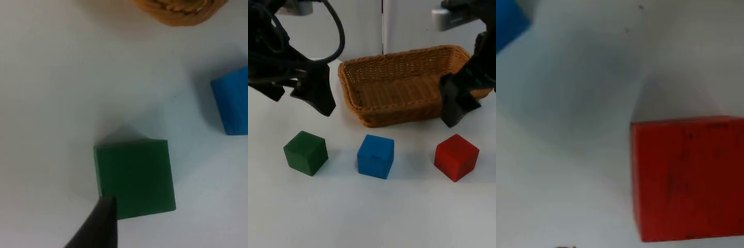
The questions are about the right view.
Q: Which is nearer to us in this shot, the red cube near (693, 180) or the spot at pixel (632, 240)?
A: The red cube near (693, 180)
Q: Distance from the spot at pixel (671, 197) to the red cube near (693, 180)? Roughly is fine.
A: Approximately 12 millimetres
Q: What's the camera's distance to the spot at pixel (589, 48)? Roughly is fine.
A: Approximately 255 millimetres
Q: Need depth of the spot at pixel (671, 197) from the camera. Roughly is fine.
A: Approximately 209 millimetres
